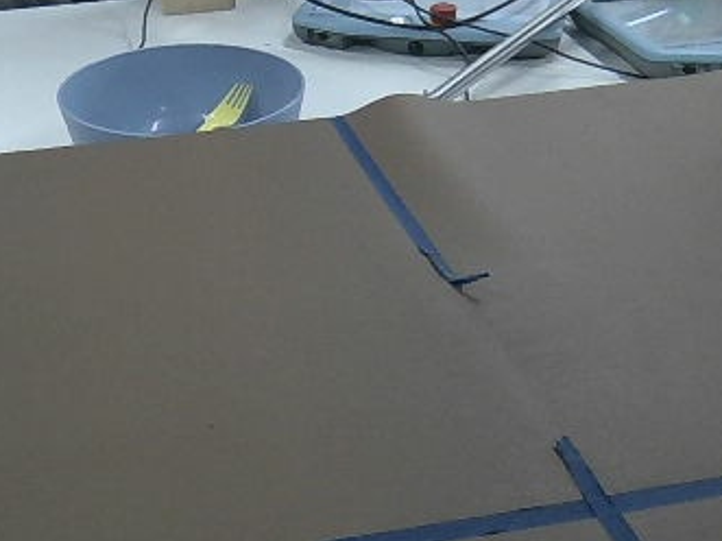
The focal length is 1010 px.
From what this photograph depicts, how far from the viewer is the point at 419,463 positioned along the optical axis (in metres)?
0.430

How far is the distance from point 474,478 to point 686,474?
0.281 ft

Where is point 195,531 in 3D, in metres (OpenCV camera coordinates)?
(-0.065, 0.102, 0.391)

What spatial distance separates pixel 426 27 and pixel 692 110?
0.425 m

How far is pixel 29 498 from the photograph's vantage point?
1.317 feet

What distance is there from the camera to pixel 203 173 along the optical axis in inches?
25.86

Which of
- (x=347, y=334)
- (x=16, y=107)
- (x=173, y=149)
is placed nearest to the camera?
(x=347, y=334)

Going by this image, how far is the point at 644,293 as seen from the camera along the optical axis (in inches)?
21.52

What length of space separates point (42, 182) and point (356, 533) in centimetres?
35.9

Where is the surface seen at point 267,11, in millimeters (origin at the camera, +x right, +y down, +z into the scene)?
(-116, -319, 1260)

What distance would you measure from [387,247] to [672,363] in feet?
0.543

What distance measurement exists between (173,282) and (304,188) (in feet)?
0.429

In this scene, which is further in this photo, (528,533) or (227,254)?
(227,254)

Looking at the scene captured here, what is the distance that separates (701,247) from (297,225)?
8.80 inches

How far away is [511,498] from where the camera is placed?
0.414 m

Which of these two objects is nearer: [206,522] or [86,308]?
[206,522]

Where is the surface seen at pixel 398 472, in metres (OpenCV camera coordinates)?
(0.015, 0.084, 0.424)

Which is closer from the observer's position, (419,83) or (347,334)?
(347,334)

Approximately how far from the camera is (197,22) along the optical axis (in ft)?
4.038

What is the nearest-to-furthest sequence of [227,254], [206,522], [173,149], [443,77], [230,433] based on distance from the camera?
[206,522] < [230,433] < [227,254] < [173,149] < [443,77]

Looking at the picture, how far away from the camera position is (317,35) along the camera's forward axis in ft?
3.796

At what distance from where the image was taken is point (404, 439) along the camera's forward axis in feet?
1.452

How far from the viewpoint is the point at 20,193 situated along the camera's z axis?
629 millimetres
